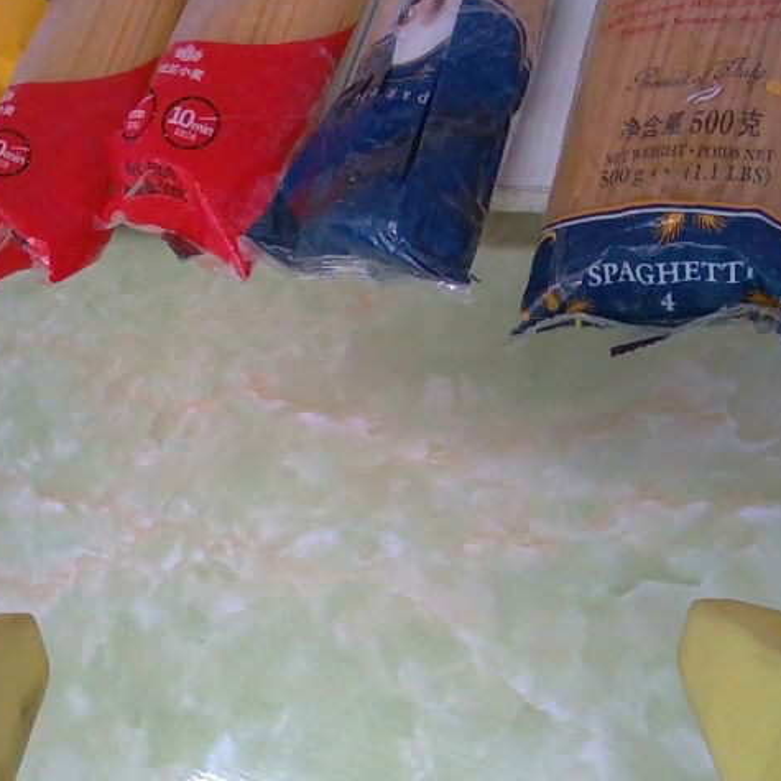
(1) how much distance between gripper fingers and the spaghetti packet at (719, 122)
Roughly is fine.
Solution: 15 cm
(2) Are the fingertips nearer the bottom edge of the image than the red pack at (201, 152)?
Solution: Yes
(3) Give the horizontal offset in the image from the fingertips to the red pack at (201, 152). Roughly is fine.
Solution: Left 5 cm
